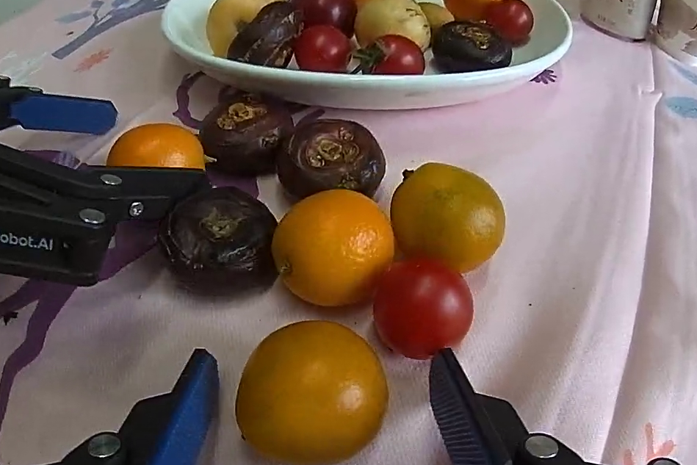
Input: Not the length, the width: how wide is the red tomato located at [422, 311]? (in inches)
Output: Around 1 inch.
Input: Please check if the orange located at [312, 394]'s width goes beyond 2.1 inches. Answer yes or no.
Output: No.
